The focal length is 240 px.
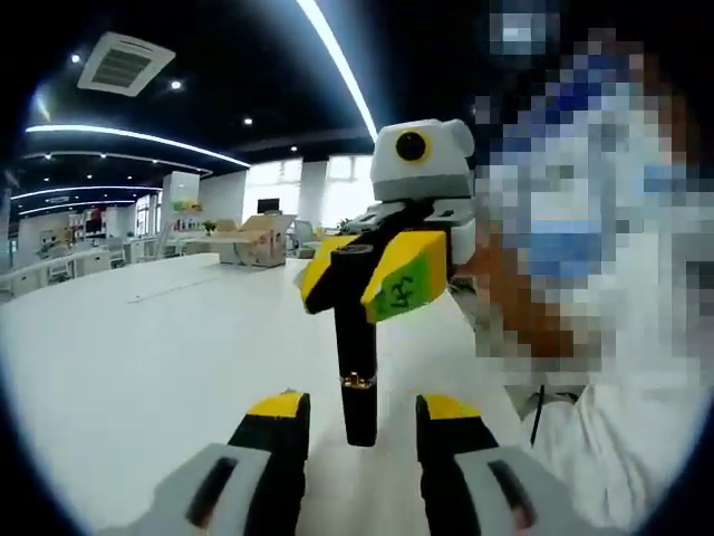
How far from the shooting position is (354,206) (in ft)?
14.688

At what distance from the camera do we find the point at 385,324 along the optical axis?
12.96 inches

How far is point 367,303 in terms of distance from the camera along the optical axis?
0.071m

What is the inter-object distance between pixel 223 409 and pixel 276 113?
13.367 feet

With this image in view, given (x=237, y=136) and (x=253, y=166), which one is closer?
(x=237, y=136)

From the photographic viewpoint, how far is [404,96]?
241.7 cm

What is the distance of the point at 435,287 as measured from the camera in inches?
3.85

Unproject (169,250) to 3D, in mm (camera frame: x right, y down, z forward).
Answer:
(-3540, -603, 3215)

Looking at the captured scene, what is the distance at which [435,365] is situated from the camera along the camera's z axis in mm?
224

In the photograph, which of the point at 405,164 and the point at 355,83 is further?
the point at 355,83

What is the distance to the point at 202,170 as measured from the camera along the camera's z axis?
4457mm

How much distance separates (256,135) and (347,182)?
2.118 m

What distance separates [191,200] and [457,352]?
4.868 meters

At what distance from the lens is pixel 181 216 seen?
10.431ft

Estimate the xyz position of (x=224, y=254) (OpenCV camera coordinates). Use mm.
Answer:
(-487, -105, 732)

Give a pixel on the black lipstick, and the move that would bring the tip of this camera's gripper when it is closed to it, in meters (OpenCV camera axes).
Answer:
(357, 369), offset (0.001, -0.015, -0.032)

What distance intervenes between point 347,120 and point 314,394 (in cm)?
411.6
